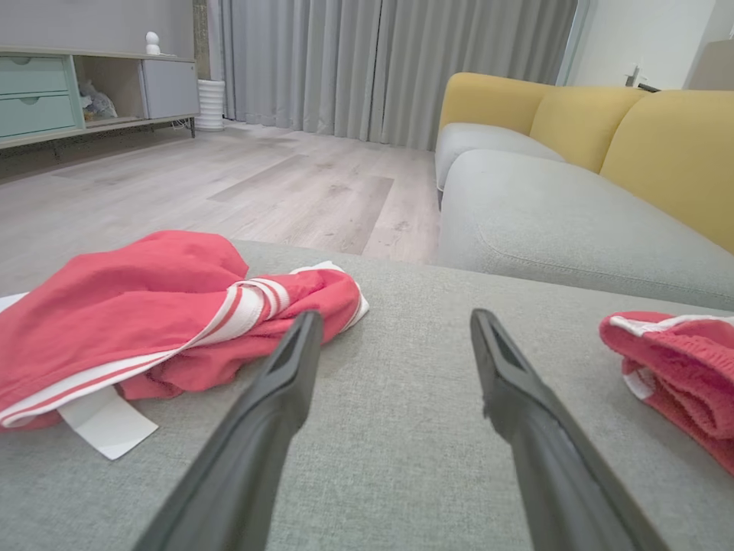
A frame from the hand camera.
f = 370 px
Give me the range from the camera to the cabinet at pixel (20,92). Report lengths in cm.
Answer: The cabinet at pixel (20,92) sits about 156.5 centimetres away.
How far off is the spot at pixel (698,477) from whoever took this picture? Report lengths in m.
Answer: 0.183 metres or so.
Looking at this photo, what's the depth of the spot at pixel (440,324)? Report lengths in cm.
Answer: 29.8 centimetres from the camera.
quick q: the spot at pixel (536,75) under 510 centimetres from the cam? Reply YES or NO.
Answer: YES
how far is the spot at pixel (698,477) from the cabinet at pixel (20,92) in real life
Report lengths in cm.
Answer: Looks like 227.8 centimetres.
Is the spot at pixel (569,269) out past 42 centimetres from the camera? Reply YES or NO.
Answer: YES
